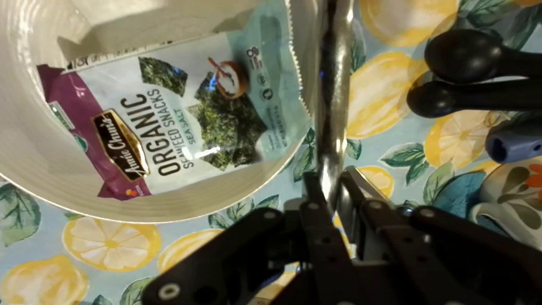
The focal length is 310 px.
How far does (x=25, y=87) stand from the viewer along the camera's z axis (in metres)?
0.18

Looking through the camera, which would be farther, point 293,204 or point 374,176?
point 374,176

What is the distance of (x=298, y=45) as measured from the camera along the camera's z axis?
19.5cm

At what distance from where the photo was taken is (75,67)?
15.4 cm

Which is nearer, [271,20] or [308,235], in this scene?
[308,235]

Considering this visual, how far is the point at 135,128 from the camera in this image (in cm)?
17.5

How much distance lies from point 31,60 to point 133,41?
0.183 feet

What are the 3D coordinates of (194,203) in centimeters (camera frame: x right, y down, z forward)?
(-6.1, 3.8, 24.2)

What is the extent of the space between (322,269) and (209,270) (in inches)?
1.29

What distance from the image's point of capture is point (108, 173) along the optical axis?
181 mm

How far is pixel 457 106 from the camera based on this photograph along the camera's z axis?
9.38 inches

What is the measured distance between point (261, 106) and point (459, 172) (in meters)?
0.26

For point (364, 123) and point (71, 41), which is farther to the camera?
point (364, 123)

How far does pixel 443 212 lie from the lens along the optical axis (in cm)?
12.0

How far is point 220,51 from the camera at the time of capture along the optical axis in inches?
6.22

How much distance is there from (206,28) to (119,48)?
53 millimetres

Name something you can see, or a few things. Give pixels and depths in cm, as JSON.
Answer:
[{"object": "plate", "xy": [140, 212], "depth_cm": 23.2}, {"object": "flowered mug", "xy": [515, 195], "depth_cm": 31.6}, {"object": "seaweed snack packet", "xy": [181, 123], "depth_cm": 18.1}]

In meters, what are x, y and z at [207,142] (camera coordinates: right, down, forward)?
(-0.040, -0.008, 0.190)
